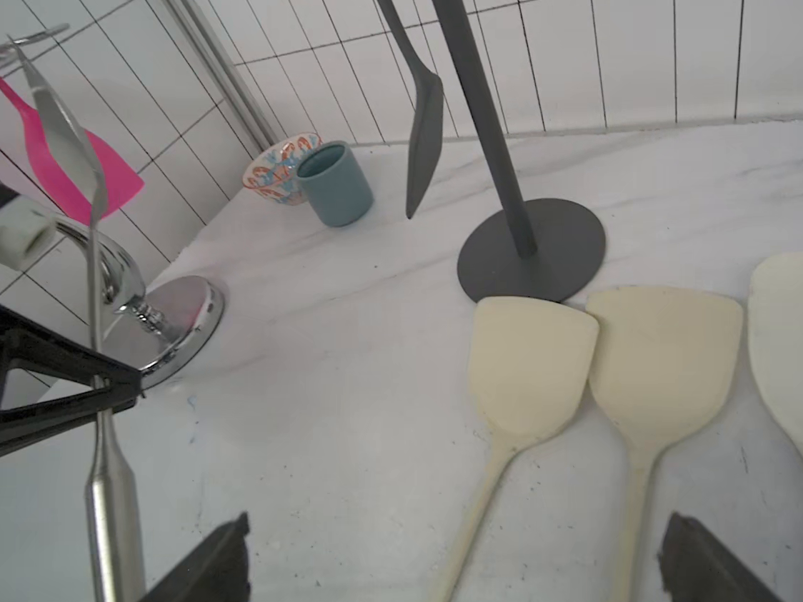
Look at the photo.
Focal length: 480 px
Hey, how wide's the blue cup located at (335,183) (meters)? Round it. 0.07 m
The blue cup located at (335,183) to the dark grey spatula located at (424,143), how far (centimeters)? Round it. 22 cm
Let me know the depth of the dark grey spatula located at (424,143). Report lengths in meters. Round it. 0.37 m
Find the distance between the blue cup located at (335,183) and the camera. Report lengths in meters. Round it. 0.55 m
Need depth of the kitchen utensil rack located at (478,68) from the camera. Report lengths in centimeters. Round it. 34 cm
